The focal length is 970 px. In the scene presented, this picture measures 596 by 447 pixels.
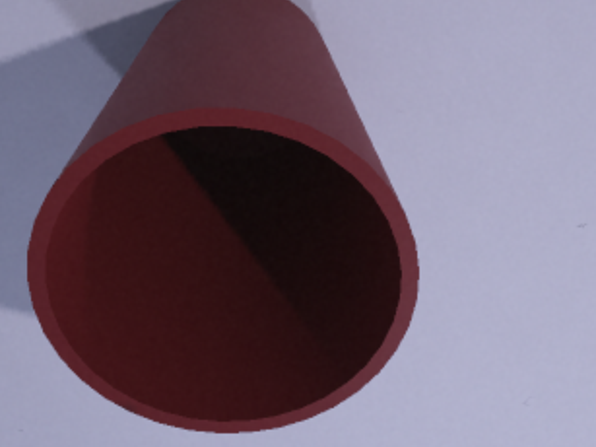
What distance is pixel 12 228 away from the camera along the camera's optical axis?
0.864 feet

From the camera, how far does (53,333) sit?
16.7 centimetres

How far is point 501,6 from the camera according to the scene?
0.236 meters

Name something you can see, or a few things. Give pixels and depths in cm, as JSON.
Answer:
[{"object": "cup", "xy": [226, 228], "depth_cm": 22.6}]

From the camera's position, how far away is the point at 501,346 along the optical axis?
0.289m

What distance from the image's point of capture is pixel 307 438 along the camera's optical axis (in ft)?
1.001

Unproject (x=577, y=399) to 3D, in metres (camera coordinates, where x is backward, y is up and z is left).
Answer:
(-0.300, -0.055, -0.088)

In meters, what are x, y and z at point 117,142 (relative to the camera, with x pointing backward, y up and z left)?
(-0.149, 0.012, 0.027)

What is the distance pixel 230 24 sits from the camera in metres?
0.195

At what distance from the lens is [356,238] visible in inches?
7.67

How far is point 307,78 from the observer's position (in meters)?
0.175
